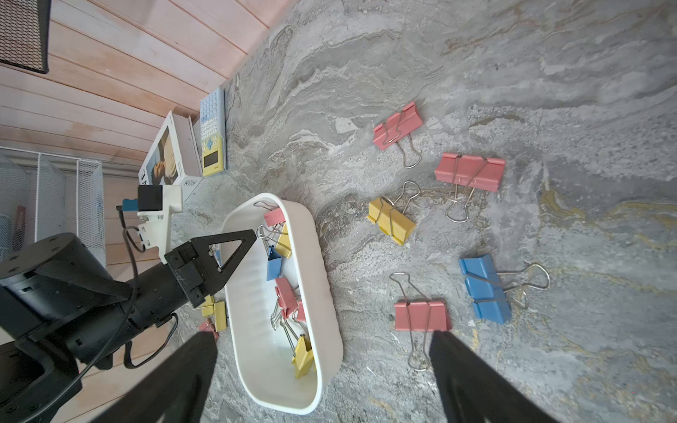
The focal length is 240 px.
Operator: The gripper should line up with the pink binder clip at pixel [403, 122]. Does that mean moving down or up in the image?
Robot: up
Operator: Is the yellow binder clip at pixel [396, 225] on the left-hand side of the gripper?
Robot: No.
Operator: with the yellow binder clip at pixel [396, 225] as reference, is the pink binder clip at pixel [403, 122] up or down in the image
Robot: up
Operator: What lateral direction should the gripper take to retreat from the pink binder clip at pixel [403, 122]?
Robot: left
Operator: In the direction the gripper is pointing, would moving 0.48m take the fingertips beyond the pink binder clip at pixel [403, 122]?
Robot: Yes.
